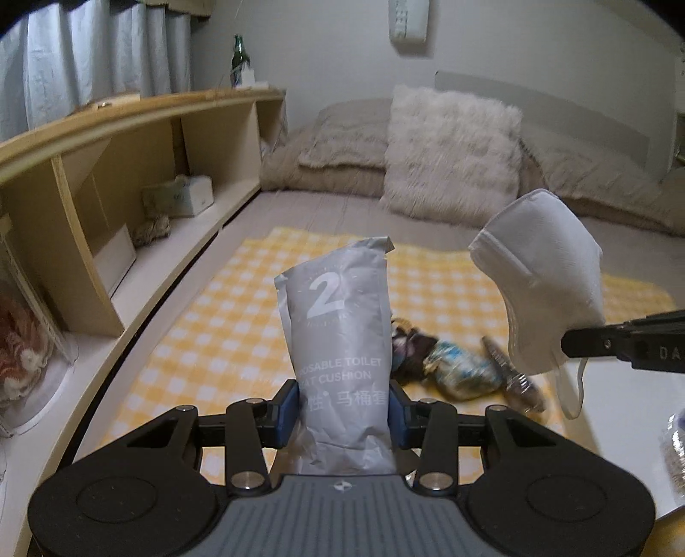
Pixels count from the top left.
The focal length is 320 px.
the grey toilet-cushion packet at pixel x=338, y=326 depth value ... 141 millimeters
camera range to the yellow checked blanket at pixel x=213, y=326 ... 401 millimeters
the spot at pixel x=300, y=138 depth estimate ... 825 millimeters
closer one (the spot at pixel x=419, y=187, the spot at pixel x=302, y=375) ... the spot at pixel x=302, y=375
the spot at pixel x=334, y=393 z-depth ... 130 millimeters
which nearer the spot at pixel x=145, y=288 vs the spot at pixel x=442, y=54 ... the spot at pixel x=145, y=288
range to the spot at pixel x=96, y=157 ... 366 millimeters
